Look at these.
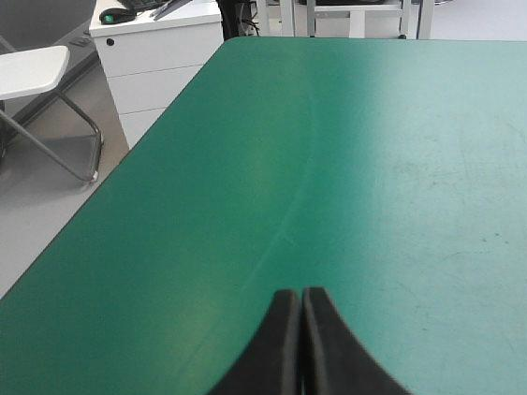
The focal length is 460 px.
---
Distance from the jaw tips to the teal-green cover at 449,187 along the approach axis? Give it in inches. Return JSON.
{"value_in": 12.3}
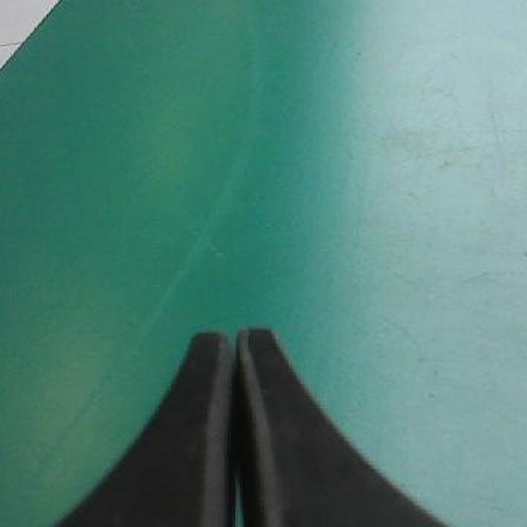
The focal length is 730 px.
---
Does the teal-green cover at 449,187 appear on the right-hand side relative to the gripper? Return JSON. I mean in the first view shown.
{"value": true}
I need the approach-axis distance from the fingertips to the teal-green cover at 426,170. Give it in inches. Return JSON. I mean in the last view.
{"value_in": 12.3}
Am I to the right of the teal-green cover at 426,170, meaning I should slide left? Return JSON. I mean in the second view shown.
{"value": false}
